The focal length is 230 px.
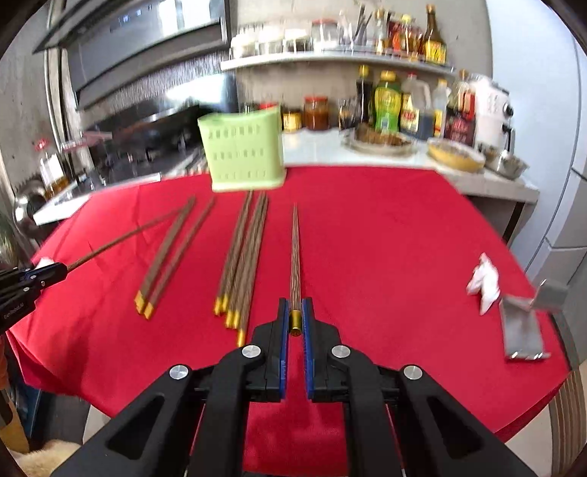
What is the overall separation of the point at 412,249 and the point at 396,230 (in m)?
0.040

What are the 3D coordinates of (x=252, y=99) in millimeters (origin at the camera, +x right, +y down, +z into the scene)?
(-159, -541, 788)

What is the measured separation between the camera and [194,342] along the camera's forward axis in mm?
185

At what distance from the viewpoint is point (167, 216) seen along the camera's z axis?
0.371 meters

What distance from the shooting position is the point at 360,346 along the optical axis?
0.174 metres

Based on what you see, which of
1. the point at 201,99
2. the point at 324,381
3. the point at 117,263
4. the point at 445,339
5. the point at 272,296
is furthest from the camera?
the point at 201,99

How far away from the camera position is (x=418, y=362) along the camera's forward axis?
15.3cm

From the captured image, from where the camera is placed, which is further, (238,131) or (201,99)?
(201,99)

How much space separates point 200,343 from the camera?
18.4 cm

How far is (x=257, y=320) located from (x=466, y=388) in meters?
0.200

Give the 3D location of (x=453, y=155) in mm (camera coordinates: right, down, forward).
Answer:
(401, -213, 461)

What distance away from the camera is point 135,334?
18.8 cm

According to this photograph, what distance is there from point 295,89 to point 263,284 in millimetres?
802

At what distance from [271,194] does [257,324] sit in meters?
0.248

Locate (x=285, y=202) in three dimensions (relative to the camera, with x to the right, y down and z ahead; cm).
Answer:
(-1.3, -5.8, 36.7)

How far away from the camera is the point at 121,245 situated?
31.4 centimetres

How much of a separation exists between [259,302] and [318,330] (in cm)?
14.5

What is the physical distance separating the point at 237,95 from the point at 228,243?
0.758 m

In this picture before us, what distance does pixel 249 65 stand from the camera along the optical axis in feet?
2.258

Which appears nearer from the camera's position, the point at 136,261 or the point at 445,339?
the point at 445,339

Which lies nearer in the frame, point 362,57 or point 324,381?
point 324,381

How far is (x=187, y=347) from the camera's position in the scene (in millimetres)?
181

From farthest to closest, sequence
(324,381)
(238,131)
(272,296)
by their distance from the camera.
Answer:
(238,131), (272,296), (324,381)
